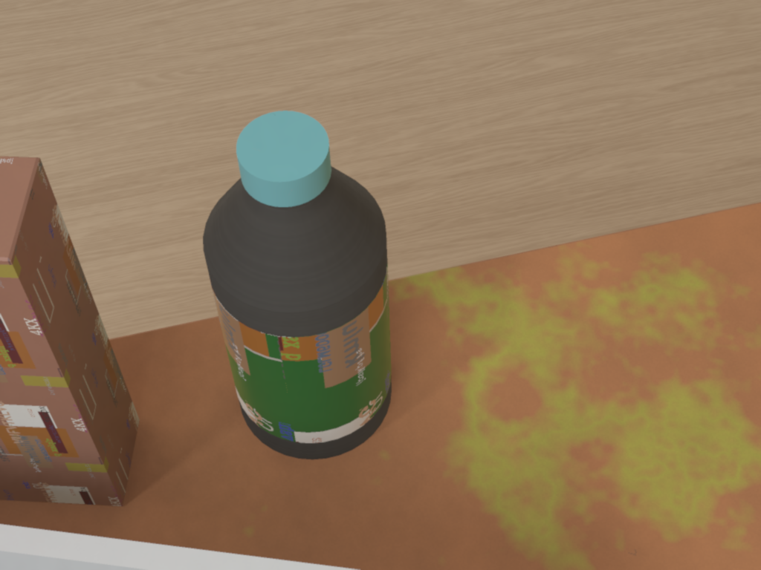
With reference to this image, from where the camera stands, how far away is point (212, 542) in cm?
50.9

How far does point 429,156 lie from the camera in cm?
143.9

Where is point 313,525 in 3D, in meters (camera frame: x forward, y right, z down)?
(0.512, -0.027, 0.096)

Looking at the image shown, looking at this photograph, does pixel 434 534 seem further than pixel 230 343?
Yes

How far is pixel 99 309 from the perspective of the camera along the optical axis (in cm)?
133.4

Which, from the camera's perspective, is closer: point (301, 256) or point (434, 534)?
point (301, 256)

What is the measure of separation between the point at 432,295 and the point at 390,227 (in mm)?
815

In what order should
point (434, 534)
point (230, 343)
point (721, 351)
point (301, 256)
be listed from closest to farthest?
point (301, 256), point (230, 343), point (434, 534), point (721, 351)

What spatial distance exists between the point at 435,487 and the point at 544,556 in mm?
51

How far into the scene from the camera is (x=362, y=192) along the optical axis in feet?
1.483

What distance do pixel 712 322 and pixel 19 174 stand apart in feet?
1.017

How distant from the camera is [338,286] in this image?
43.6 cm

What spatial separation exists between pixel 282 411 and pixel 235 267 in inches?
3.26

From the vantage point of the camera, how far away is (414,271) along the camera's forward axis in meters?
1.352

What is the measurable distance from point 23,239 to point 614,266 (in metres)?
0.287

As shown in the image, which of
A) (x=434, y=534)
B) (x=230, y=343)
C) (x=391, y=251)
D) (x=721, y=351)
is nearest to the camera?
(x=230, y=343)

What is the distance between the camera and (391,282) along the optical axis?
1.892 feet

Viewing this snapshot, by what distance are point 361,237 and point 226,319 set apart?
0.202 feet

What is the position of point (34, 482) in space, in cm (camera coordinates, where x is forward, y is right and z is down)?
(50.4, -13.6, 7.8)

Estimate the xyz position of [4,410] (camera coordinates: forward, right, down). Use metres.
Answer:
(0.455, -0.133, 0.045)

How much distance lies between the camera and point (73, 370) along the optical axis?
17.42 inches

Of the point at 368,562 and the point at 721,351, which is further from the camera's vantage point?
the point at 721,351

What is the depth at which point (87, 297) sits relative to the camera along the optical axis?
0.455 m
